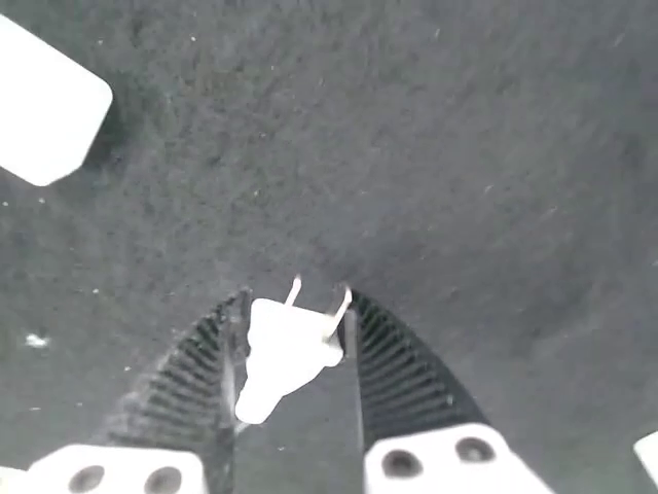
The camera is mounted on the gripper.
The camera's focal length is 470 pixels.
**quick q: point 591,453 farther from cam than point 156,276? Yes or no?**
yes

**Estimate how far from the lens point 184,219 is. [centimetres] Tell me briefly.**
The photo places point 184,219 at a depth of 14.9 cm.

**Compute the depth of point 322,452 in camera coordinates. [centimetres] Tell me briefly.**
Point 322,452 lies at roughly 19.4 cm from the camera.

**Can you measure point 591,453 to point 598,163? [centimetres] Answer in a sentence.**
Measured in 3D, the distance from point 591,453 to point 598,163 is 13.0 cm.

